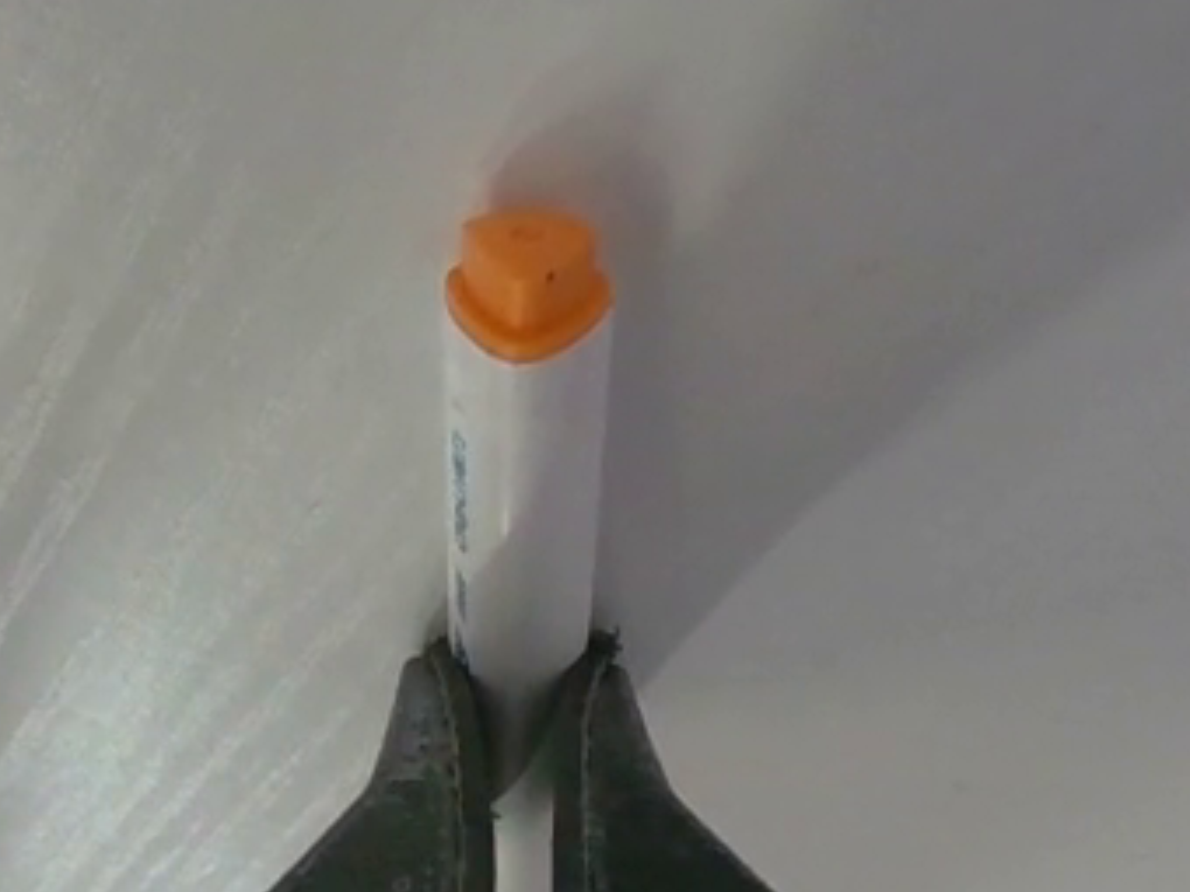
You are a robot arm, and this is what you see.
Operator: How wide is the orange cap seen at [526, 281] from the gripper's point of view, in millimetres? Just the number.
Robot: 13
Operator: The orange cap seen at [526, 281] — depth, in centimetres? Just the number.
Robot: 11.0
